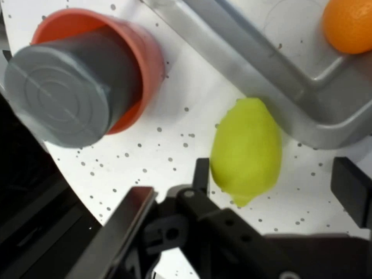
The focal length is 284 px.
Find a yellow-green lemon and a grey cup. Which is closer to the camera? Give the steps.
Yellow-green lemon: pixel (247, 148), depth ≈ 14.1 cm
Grey cup: pixel (59, 93), depth ≈ 10.9 cm
Comparison: 10.9 < 14.1
Closer to the camera: grey cup
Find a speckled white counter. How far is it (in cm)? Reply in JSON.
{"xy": [133, 170], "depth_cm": 20.1}
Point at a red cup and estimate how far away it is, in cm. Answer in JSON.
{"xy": [148, 65], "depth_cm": 13.2}
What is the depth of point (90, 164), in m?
0.204
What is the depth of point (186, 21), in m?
0.144
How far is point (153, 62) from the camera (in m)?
0.141
